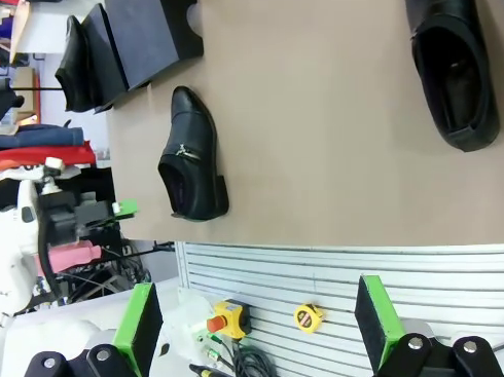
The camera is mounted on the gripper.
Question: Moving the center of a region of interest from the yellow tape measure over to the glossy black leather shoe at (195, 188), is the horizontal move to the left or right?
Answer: Left

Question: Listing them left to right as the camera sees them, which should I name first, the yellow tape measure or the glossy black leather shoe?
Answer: The glossy black leather shoe

